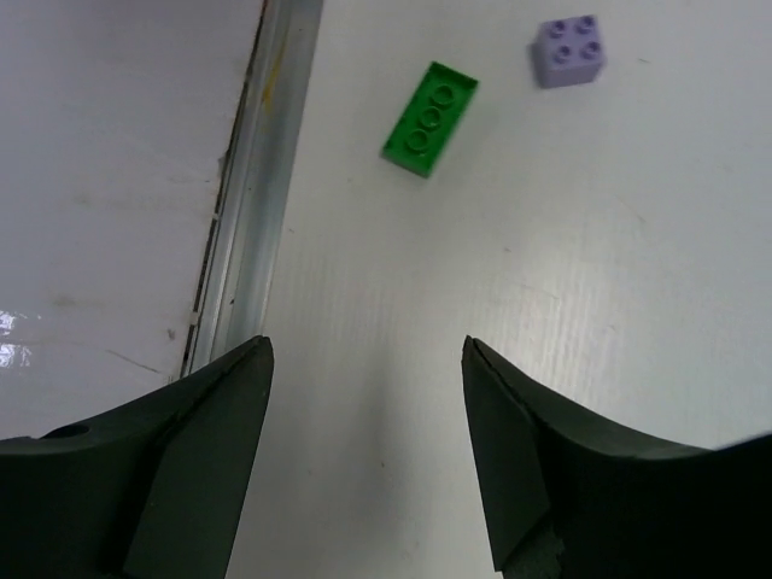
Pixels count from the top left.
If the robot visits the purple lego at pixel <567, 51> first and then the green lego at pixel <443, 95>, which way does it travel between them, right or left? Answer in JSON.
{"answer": "left"}
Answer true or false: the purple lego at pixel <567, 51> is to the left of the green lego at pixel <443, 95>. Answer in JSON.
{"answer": "false"}
